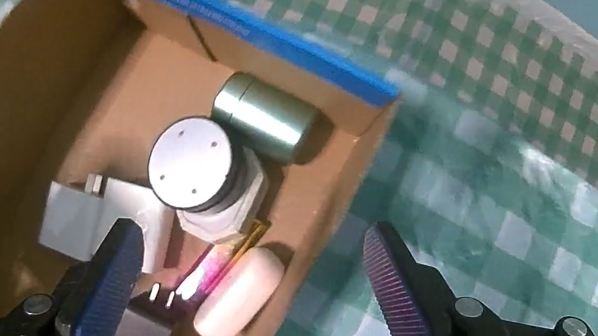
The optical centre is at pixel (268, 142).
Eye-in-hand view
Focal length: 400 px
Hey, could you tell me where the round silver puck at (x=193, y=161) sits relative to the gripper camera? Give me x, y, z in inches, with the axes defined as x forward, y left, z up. (9.4, 1.5, -0.8)
